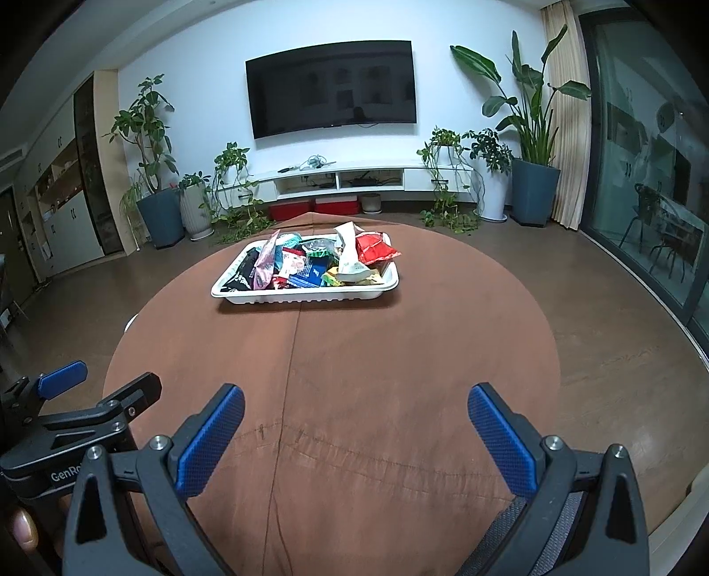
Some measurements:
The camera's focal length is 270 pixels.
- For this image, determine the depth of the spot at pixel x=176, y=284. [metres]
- roughly 0.46 m
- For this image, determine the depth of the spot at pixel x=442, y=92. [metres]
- roughly 1.64 m
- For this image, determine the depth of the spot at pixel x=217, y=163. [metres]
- roughly 1.90 m
